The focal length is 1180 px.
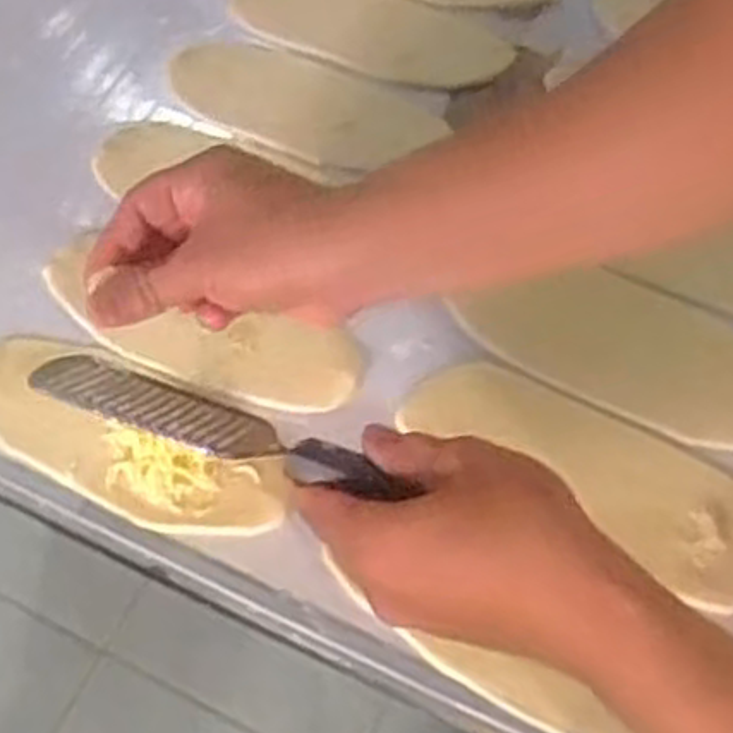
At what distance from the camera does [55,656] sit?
53.14 inches

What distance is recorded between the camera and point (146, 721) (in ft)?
4.335

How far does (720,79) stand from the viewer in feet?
1.508

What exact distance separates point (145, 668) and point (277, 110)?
832 mm

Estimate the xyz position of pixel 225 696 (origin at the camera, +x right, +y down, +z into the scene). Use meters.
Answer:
(-0.157, 0.360, 1.336)

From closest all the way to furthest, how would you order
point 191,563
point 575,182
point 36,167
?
point 575,182 < point 191,563 < point 36,167

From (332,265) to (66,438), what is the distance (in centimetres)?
18.2

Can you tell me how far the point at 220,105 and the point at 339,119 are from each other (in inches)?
2.88

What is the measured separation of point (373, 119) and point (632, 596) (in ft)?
1.256

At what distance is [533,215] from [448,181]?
0.120ft

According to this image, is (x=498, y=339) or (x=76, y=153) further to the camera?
(x=76, y=153)

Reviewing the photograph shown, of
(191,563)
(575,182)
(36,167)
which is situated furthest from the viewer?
(36,167)

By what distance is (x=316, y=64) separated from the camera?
0.734 m

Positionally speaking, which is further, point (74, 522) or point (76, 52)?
point (76, 52)

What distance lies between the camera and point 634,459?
598mm

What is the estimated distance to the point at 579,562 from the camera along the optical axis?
1.402ft

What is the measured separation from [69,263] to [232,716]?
2.672 ft

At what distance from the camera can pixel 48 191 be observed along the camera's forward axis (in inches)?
27.25

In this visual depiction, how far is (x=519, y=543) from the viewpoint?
0.437 meters

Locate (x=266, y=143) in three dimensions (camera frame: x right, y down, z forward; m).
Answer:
(-0.060, -0.135, 0.705)

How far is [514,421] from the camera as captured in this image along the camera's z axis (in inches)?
23.78

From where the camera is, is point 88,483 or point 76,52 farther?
point 76,52

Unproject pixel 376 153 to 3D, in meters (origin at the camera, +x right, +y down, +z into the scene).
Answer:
(0.006, -0.128, 0.704)
